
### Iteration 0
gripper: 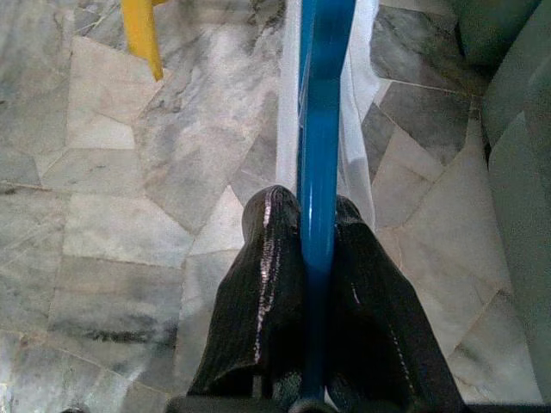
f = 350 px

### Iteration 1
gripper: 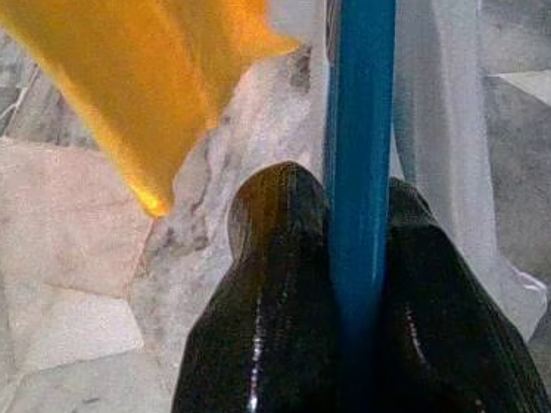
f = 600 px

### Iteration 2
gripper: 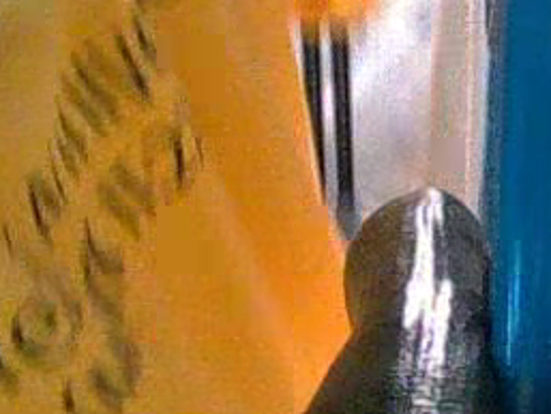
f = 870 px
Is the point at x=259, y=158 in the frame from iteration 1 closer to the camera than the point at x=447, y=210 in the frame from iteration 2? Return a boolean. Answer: false
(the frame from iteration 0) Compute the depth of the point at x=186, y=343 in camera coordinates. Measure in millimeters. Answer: about 696 mm
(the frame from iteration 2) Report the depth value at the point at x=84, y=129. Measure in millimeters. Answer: about 273 mm
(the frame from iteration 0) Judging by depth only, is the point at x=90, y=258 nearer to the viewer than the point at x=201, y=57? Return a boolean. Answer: true
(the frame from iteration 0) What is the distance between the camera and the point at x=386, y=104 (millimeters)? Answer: about 930 mm
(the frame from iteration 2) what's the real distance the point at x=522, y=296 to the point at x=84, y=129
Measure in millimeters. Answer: about 221 mm
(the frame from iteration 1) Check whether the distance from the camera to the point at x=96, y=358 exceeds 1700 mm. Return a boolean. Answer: false
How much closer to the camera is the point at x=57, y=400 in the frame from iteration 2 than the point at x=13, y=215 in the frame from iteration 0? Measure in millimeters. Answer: 534 mm
